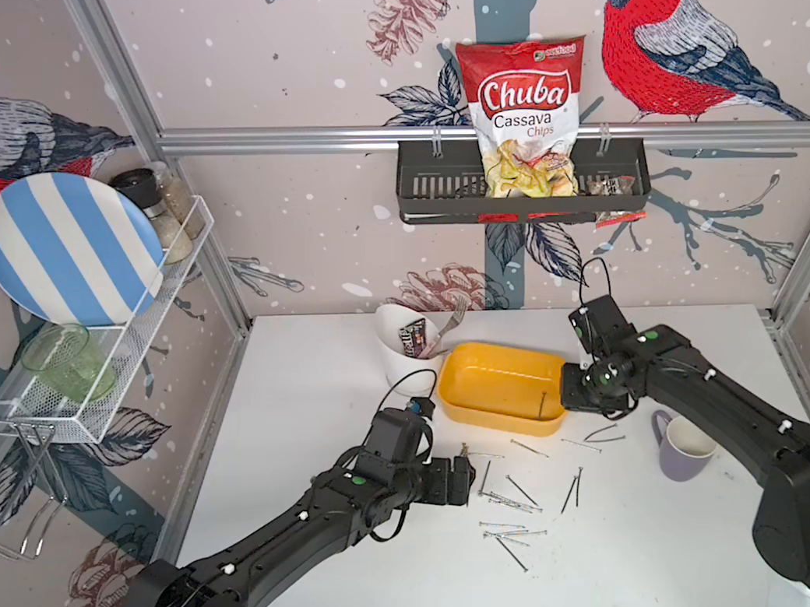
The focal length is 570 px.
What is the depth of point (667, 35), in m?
0.869
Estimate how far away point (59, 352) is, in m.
0.701
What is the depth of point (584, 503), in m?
0.961
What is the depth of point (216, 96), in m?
0.918
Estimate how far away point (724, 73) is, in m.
0.907
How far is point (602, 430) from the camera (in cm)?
104.6
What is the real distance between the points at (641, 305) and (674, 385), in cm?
68.0
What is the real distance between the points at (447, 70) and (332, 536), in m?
0.728
